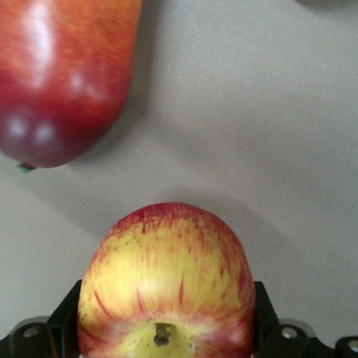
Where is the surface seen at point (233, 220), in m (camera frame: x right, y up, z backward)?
(0.032, -0.024, -0.202)

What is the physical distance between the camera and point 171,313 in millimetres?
109

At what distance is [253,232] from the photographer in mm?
202

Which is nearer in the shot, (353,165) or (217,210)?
(353,165)

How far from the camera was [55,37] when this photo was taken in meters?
0.134

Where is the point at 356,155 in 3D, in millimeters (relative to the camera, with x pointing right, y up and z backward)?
(94, 12, -180)

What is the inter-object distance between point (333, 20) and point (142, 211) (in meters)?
0.129

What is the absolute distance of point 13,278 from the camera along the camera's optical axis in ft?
0.800

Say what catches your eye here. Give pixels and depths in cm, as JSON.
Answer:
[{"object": "red-yellow mango", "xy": [60, 57], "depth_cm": 13.7}, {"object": "apple", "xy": [167, 296], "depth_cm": 10.9}]

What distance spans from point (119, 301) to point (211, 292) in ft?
0.096

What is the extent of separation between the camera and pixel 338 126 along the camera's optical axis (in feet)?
0.581

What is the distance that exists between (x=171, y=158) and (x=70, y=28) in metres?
0.088

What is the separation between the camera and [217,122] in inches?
7.39

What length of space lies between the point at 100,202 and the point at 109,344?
10.9cm

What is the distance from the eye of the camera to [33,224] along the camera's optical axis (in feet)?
0.748

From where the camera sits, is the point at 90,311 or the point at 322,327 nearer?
the point at 90,311

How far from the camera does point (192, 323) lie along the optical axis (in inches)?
4.38

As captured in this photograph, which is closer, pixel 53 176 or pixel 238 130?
pixel 238 130
